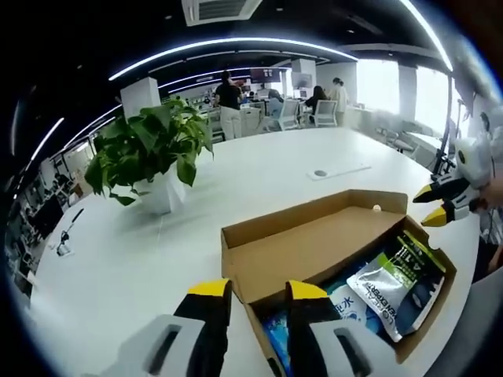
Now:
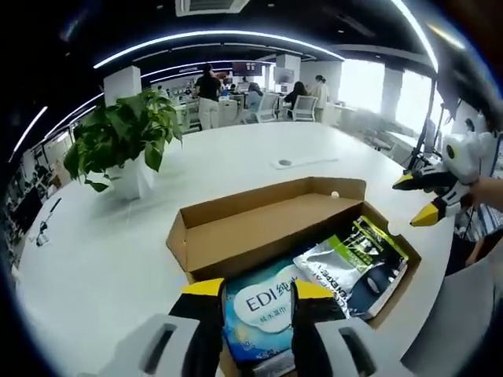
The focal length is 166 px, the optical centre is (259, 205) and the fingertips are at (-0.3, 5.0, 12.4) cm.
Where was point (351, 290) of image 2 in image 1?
[399, 307]
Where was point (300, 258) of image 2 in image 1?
[353, 279]
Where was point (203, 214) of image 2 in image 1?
[247, 232]
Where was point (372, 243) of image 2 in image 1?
[414, 258]
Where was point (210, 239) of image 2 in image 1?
[258, 261]
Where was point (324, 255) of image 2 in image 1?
[375, 274]
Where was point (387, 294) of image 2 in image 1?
[427, 308]
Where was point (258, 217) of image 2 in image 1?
[304, 235]
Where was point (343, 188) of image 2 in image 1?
[384, 201]
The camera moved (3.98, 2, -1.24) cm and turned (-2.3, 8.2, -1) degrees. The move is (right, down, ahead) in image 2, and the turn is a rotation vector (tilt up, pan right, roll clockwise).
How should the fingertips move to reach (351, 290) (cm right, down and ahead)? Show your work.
Match in image 1: (399, 307)
Lens distortion: too large to triangulate
Estimated depth ≈ 16.0 cm
Right of the camera ≈ 11.2 cm
Down from the camera ≈ 10.3 cm
From the fingertips = (right, down, depth) − fingertips = (11.2, 10.3, 16.0) − (-0.3, 5.0, 12.4) = (11.5, 5.3, 3.6) cm
Between the fingers? no
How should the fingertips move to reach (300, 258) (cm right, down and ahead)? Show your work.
Match in image 1: (353, 279)
Lens distortion: too large to triangulate
Estimated depth ≈ 20.8 cm
Right of the camera ≈ 5.5 cm
Down from the camera ≈ 7.1 cm
From the fingertips = (right, down, depth) − fingertips = (5.5, 7.1, 20.8) − (-0.3, 5.0, 12.4) = (5.8, 2.1, 8.4) cm
Between the fingers? no
